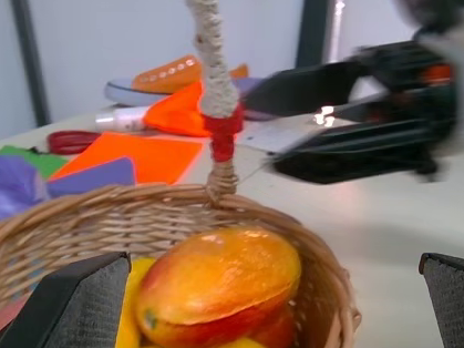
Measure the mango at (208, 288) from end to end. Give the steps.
Real size ~ 8.0 cm
Opposite edges: (141, 285), (297, 292)
Size in the image = sqrt((297 - 141)**2 + (292 - 285)**2) = 156 px
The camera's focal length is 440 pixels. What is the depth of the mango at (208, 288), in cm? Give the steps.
Depth = focal length * real size / size in the image = 440 * 8.0 / 156 = 22.6 cm
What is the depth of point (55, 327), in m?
0.066
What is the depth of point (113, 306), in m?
0.093
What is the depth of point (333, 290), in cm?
20.3
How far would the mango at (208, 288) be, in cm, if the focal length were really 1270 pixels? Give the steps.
Depth = focal length * real size / size in the image = 1270 * 8.0 / 156 = 65.1 cm
